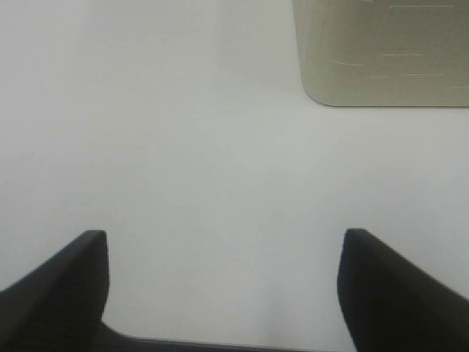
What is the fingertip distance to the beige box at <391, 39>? 27.1cm
